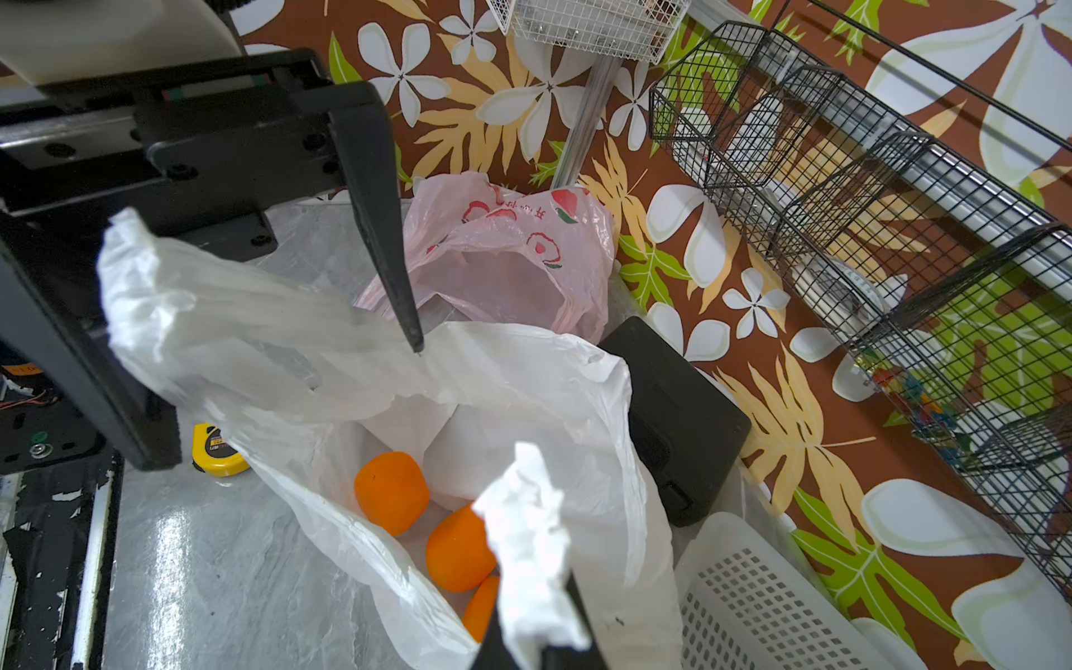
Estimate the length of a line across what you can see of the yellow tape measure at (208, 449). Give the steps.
True size ≈ 5.5 cm
Endpoints: (194, 432), (230, 475)
Size in the image = sqrt((230 - 194)^2 + (475 - 432)^2) = 56 px
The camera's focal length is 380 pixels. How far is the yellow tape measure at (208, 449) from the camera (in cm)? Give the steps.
Distance = focal length * true size / size in the image = 380 * 5.5 / 56 = 37.3 cm
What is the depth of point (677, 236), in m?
0.653
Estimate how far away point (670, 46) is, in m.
0.596
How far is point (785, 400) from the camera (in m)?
0.535
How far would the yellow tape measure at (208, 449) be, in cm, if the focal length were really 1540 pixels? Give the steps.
Distance = focal length * true size / size in the image = 1540 * 5.5 / 56 = 151.2 cm
